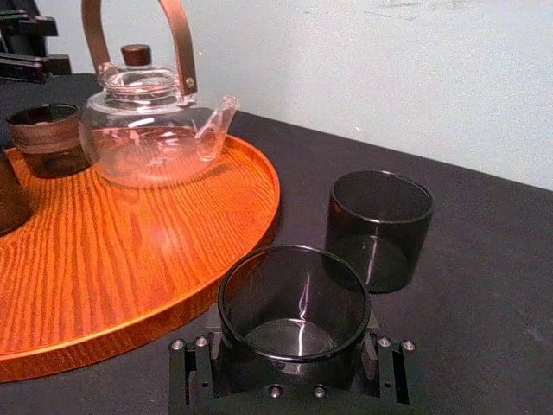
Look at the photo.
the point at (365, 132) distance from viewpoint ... 0.445 m
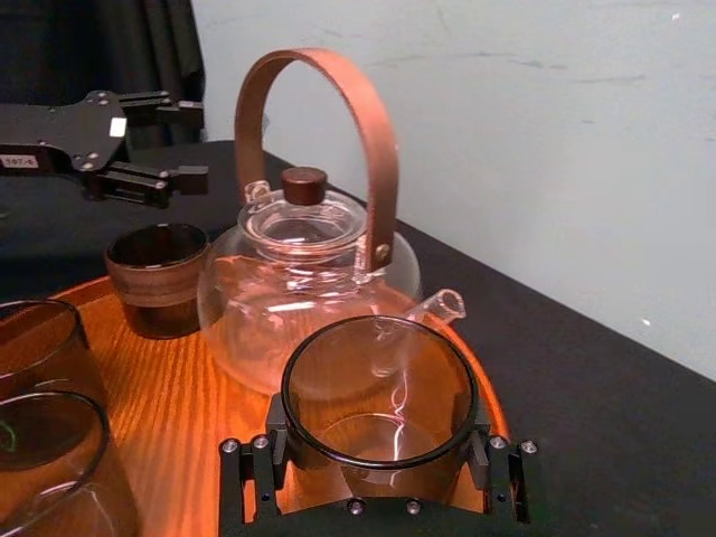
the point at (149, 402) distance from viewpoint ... 0.264 m
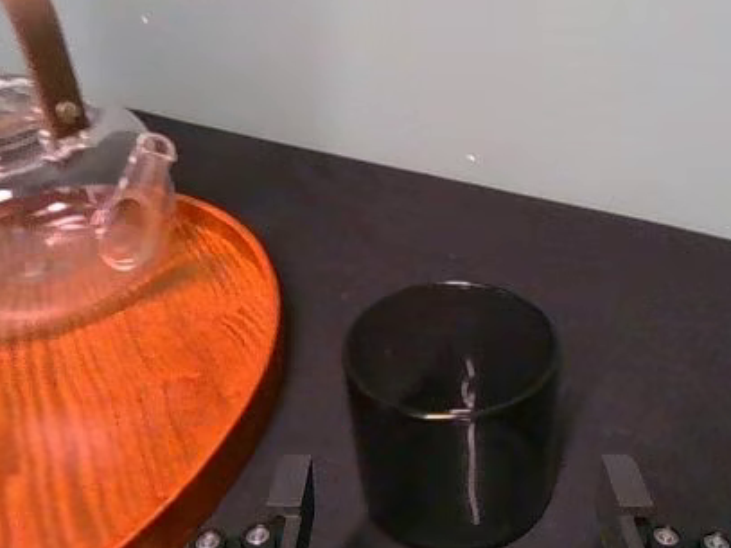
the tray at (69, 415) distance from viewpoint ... 0.294 m
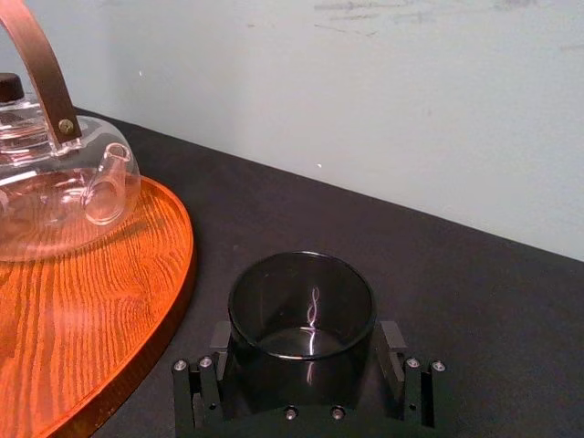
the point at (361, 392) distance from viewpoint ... 0.185 m
